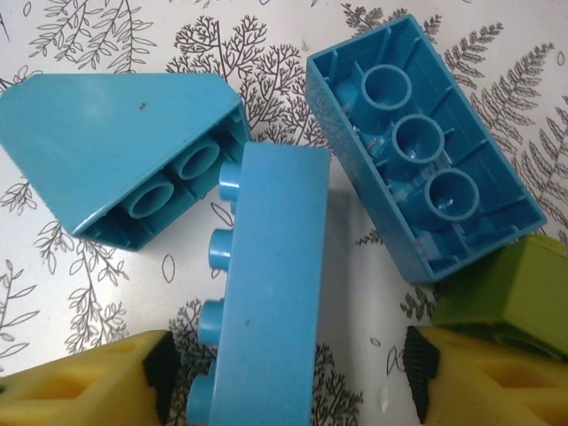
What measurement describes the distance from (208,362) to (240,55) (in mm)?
97

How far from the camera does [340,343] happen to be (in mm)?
96

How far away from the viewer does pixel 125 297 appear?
100mm

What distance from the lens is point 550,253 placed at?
0.070 metres

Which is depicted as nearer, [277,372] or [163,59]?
[277,372]

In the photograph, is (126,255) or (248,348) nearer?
(248,348)

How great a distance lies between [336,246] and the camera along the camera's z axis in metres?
0.102

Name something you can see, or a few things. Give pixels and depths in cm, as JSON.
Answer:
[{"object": "green brick", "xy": [510, 293], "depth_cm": 6.8}]

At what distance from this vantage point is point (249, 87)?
0.114 meters

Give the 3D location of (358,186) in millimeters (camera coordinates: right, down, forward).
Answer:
(21, -7, 98)

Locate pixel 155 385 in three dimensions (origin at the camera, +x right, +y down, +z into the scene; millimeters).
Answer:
(-28, 37, 74)

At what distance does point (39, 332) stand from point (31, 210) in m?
0.036

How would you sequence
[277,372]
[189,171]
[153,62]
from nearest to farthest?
[277,372] → [189,171] → [153,62]

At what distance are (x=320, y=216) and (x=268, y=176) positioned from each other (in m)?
0.014

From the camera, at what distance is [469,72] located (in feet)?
0.375

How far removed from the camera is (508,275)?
0.233 ft

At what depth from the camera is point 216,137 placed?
96 mm

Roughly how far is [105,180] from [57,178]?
0.011 m
